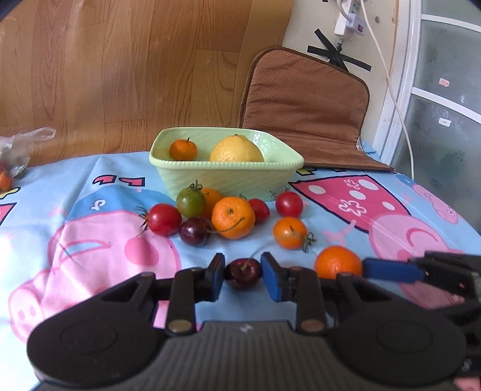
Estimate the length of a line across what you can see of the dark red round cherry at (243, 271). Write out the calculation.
True size ≈ 2.1 cm
Edge pixels: (243, 258), (243, 289)
Size in the image = 289 − 258 = 31 px
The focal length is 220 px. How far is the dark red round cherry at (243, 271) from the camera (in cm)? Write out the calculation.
Distance = focal length × true size / size in the image = 220 × 2.1 / 31 = 14.9 cm
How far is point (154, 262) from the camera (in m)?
0.16
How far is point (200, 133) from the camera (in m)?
0.34
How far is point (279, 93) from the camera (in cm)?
43.0
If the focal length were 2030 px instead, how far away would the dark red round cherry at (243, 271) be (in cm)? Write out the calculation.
Distance = focal length × true size / size in the image = 2030 × 2.1 / 31 = 137.5 cm
